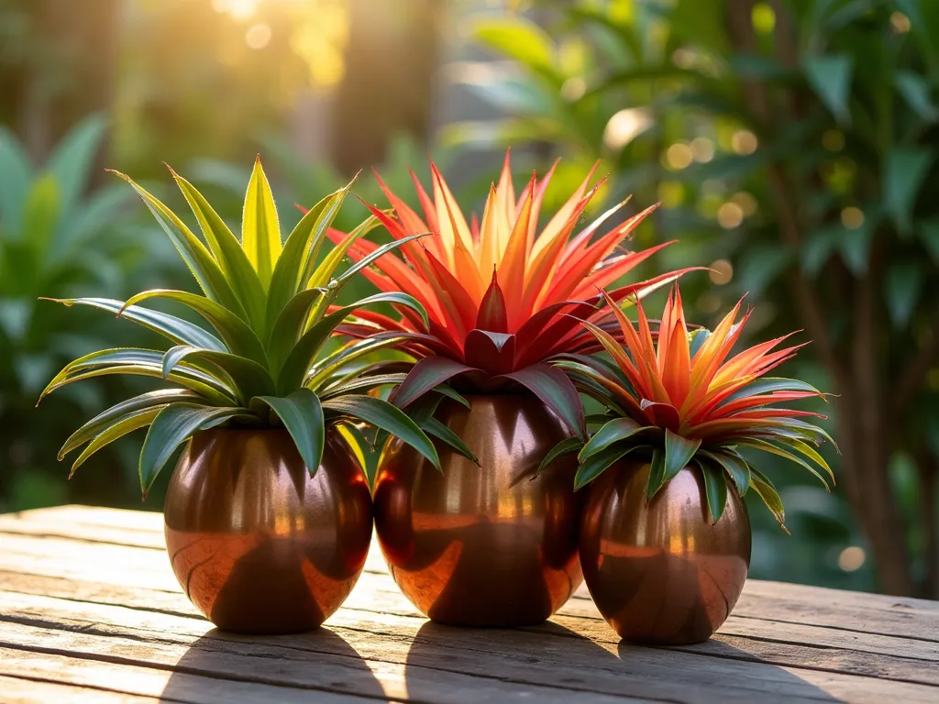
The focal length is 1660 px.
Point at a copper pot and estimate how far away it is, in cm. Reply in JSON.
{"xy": [481, 517], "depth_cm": 121.0}
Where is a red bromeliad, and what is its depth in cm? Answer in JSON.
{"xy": [499, 289], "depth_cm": 121.1}
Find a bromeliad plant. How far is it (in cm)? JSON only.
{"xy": [246, 337], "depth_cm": 119.2}
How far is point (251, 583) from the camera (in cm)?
120.0
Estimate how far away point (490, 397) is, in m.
1.242
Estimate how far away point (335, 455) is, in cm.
122.9
